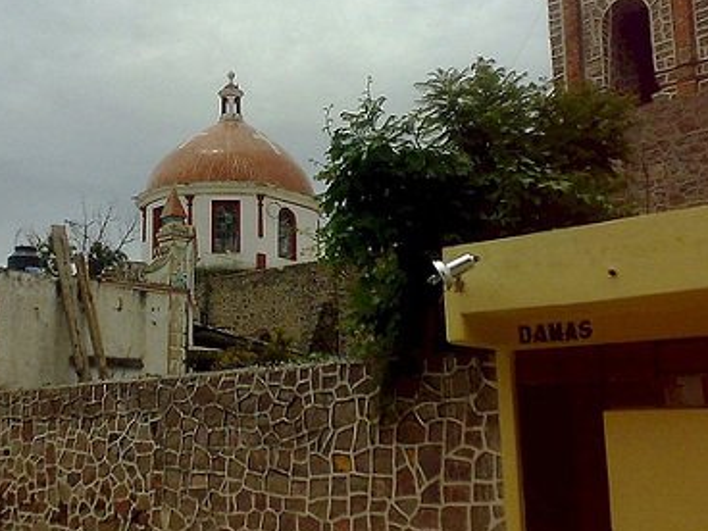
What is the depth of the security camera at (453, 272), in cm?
743.8
